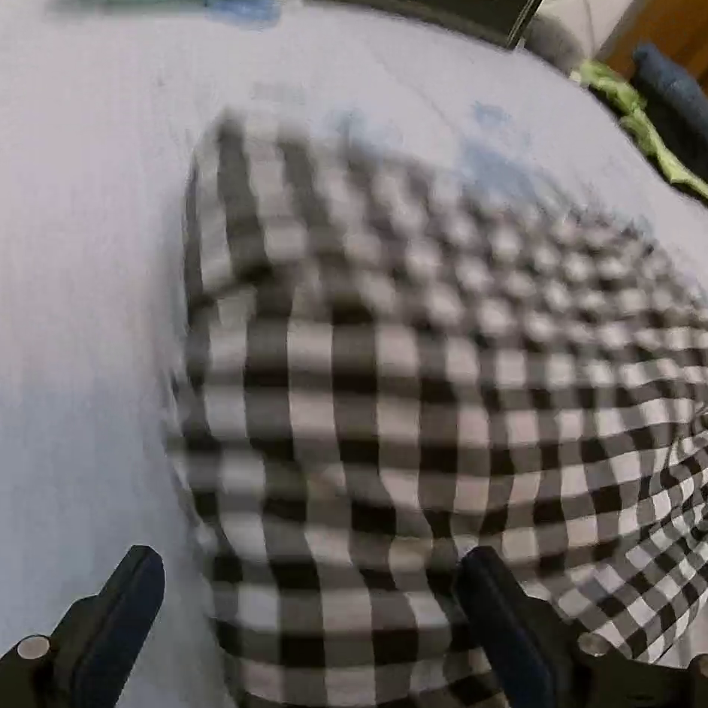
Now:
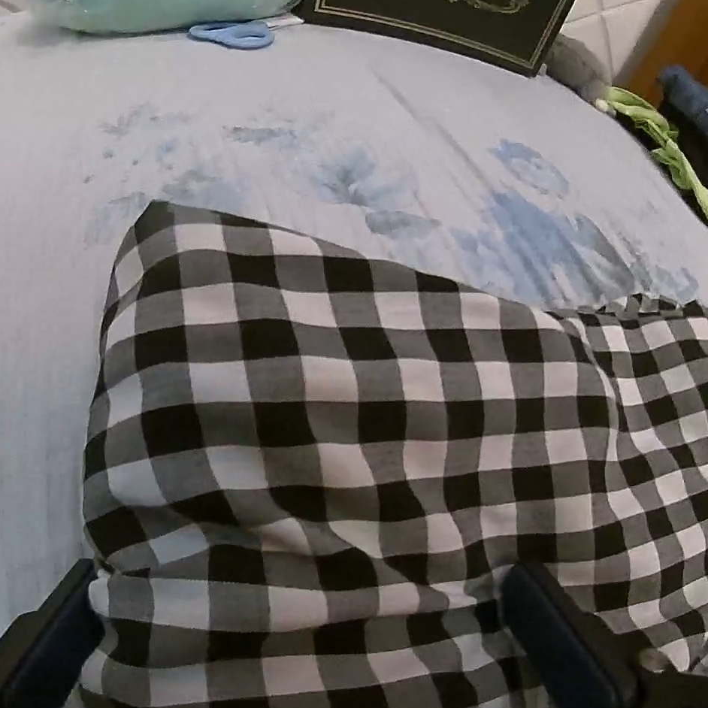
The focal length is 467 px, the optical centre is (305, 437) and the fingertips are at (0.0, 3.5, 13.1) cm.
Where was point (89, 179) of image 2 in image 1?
[128, 121]
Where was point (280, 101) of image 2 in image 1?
[286, 65]
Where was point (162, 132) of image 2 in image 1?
[187, 87]
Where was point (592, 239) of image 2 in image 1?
[555, 187]
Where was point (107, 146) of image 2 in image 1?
[140, 97]
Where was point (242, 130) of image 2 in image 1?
[255, 87]
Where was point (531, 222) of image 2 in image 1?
[500, 171]
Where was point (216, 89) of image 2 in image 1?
[230, 53]
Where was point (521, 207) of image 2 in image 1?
[493, 160]
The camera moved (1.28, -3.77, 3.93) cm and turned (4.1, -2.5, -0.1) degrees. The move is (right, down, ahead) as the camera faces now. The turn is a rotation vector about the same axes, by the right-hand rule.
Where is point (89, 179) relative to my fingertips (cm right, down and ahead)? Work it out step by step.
In image 1: (128, 121)
Lens distortion: noticeable, but triangulation still works here
With the camera's turn undone = (128, 121) rotated by (-4.1, 2.5, 0.1) degrees = (159, 171)
Disparity in x = 159 - 89 = 70 px
Pixels from centre = 159 - 305 = -146 px
Depth = (focal length * move right - pixels from centre * move ahead) / disparity = (467 * 1.28 - (-146) * 3.93) / 70 = (597.76 - (-573.78)) / 70 = 1171.54 / 70 = 16.7 cm
Right of the camera ~ -9.5 cm
Down from the camera ~ -11.4 cm
Offset = (right, down, depth) - fingertips = (-9.5, -11.4, 16.7) - (0.0, 3.5, 13.1) = (-9.5, -14.9, 3.6) cm
Between the fingers? no
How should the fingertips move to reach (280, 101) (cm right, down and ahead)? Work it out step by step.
In image 1: (286, 65)
Lens distortion: noticeable, but triangulation still works here
With the camera's turn undone = (286, 65) rotated by (-4.1, 2.5, 0.1) degrees = (307, 117)
Disparity in x = 307 - 280 = 27 px
Pixels from centre = 307 - 305 = 2 px
Depth = (focal length * move right - pixels from centre * move ahead) / disparity = (467 * 1.28 - 2 * 3.93) / 27 = (597.76 - 7.86) / 27 = 589.9 / 27 = 21.8 cm
Right of the camera ~ -1.4 cm
Down from the camera ~ -19.3 cm
Offset = (right, down, depth) - fingertips = (-1.4, -19.3, 21.8) - (0.0, 3.5, 13.1) = (-1.4, -22.8, 8.7) cm
Between the fingers? no
